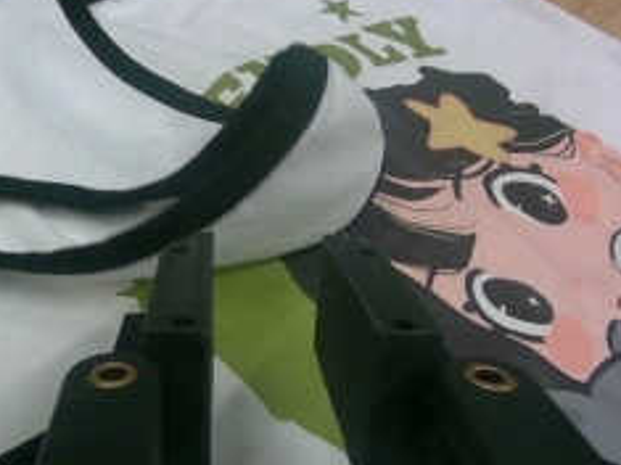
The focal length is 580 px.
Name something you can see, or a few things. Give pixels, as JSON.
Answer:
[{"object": "black-trimmed strap", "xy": [233, 167]}]

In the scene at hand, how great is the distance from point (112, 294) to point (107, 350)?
0.012 m

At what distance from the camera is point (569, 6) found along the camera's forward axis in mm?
304

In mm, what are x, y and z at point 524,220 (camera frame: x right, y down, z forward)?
(62, -3, 183)

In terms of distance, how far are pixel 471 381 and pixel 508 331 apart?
0.288 ft

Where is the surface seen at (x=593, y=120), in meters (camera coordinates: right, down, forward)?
(0.101, -0.041, 0.230)

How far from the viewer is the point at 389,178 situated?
0.181 metres

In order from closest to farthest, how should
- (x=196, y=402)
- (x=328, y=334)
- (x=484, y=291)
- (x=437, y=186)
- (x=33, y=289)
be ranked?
(x=196, y=402) → (x=328, y=334) → (x=33, y=289) → (x=484, y=291) → (x=437, y=186)

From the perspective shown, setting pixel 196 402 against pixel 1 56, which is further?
pixel 1 56

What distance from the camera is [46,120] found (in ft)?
0.514

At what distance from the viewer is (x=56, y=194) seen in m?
0.138

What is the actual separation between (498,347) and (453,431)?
0.087 m

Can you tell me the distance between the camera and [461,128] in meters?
0.208

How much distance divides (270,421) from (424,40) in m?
0.180

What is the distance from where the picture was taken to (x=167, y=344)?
6.8cm

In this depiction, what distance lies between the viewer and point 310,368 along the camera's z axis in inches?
5.16

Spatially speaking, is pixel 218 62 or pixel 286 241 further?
pixel 218 62

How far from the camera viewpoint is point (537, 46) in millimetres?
261
